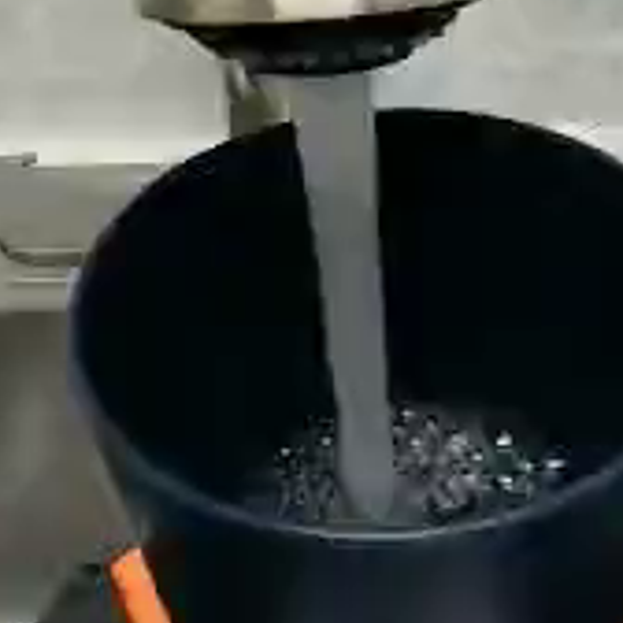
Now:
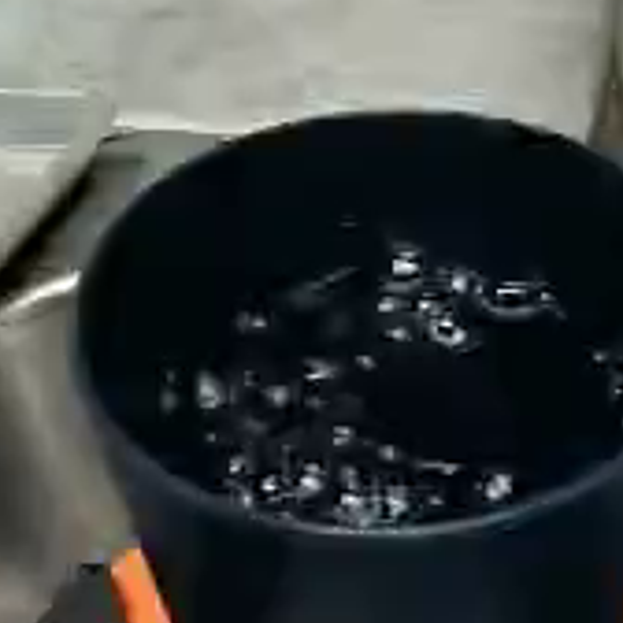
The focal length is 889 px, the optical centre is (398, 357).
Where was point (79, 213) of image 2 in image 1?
out of view
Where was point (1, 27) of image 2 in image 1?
out of view
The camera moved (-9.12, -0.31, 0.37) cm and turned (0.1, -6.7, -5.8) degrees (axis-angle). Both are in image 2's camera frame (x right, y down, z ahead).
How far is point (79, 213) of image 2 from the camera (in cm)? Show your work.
Same point in image 1: out of view, so can't triangulate
Depth ≈ 41.1 cm
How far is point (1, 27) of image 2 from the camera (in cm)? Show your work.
Same point in image 1: out of view, so can't triangulate
Depth ≈ 45.8 cm
